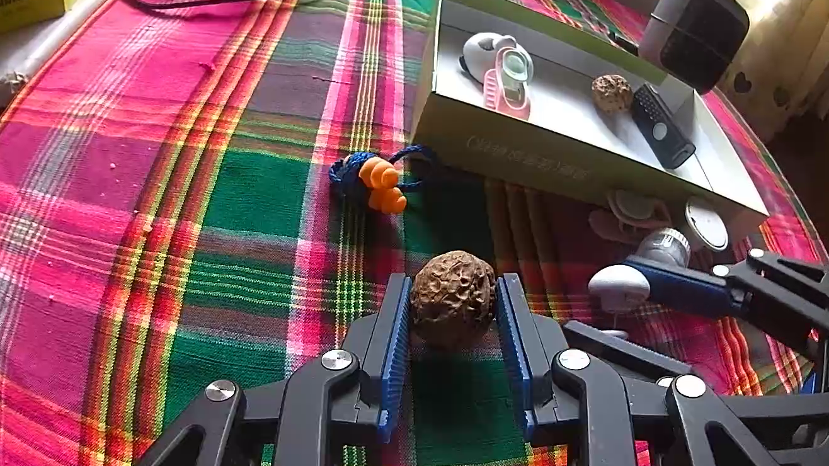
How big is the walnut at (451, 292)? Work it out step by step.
True span ≈ 2.9 cm
Edges: (451, 251), (451, 348)
Span in pixels = 348 - 251 = 97 px
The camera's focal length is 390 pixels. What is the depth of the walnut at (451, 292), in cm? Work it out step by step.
Depth = focal length * true span / span in pixels = 390 * 2.9 / 97 = 11.7 cm
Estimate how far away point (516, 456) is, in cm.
10.2
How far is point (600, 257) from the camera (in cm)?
17.1
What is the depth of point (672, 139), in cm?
24.2
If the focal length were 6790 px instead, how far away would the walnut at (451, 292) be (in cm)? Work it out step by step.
Depth = focal length * true span / span in pixels = 6790 * 2.9 / 97 = 203.0 cm
